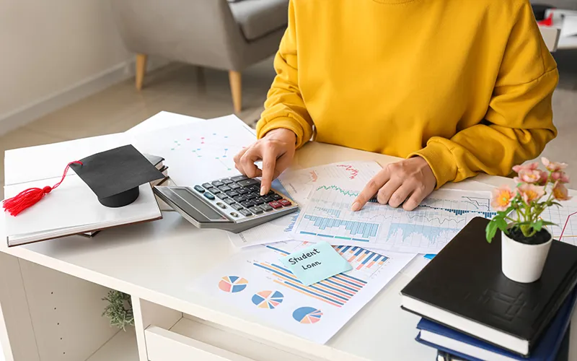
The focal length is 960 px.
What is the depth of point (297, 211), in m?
1.489
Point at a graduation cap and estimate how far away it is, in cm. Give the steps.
Position in the image: (100, 178)
Opposite edges: (3, 203), (155, 167)
Size in pixels = √((155 - 3)² + (203 - 167)²) = 156 px
Actual size ≈ 23.8 cm
Distance = focal length × actual size / size in pixels = 960 × 23.8 / 156 = 146.5 cm
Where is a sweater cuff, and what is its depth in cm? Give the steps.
Position in the image: (438, 162)
Opposite edges: (426, 146), (453, 180)
Size in pixels = √((453 - 426)² + (180 - 146)²) = 43 px
Actual size ≈ 6.9 cm
Distance = focal length × actual size / size in pixels = 960 × 6.9 / 43 = 154.0 cm
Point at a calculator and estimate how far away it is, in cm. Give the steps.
Position in the image: (226, 203)
Opposite edges: (155, 193), (298, 207)
Size in pixels = √((298 - 155)² + (207 - 193)²) = 144 px
Actual size ≈ 22.0 cm
Distance = focal length × actual size / size in pixels = 960 × 22.0 / 144 = 146.7 cm
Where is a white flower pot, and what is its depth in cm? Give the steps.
Position in the image: (523, 259)
Opposite edges: (501, 257), (546, 260)
Size in pixels = √((546 - 501)² + (260 - 257)²) = 45 px
Actual size ≈ 5.5 cm
Distance = focal length × actual size / size in pixels = 960 × 5.5 / 45 = 117.3 cm
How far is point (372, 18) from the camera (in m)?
1.586
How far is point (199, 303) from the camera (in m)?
1.285
